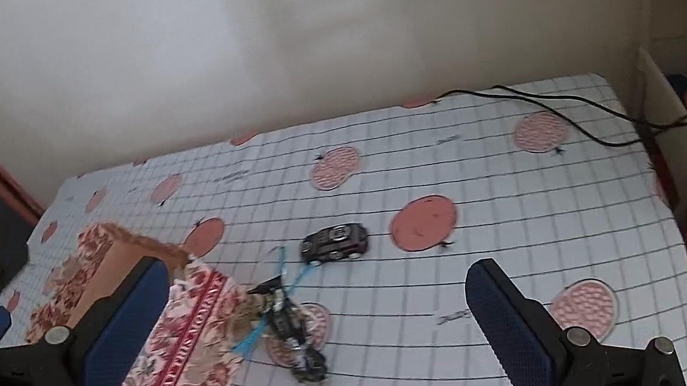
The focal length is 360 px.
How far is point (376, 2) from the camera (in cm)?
43.4
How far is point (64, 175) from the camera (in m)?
1.007
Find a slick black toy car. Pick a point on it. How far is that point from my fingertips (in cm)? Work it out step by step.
Where the fingertips would meet: pixel (316, 250), depth ~ 12.9 cm
Slick black toy car: pixel (344, 241), depth ~ 34.2 cm
Ahead = object depth - fingertip depth = 34.2 - 12.9 = 21.3 cm
Right of the fingertips ~ 2.9 cm
Down from the fingertips ~ 5.0 cm
Total distance = sqrt(ahead**2 + right**2 + down**2) = sqrt(21.3**2 + 2.9**2 + 5.0**2) = 22.1 cm
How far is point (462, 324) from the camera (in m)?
0.258
